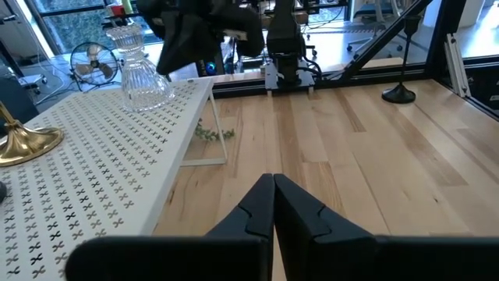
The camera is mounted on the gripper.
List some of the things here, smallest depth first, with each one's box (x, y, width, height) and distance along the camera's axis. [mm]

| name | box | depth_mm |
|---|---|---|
| white perforated metal shelf | [0, 79, 213, 202] | 219 |
| gold metal base | [0, 102, 64, 65] | 252 |
| green leafy vine | [195, 119, 40, 22] | 537 |
| black microphone stand | [382, 16, 39, 88] | 569 |
| black electric fan | [70, 42, 49, 49] | 3599 |

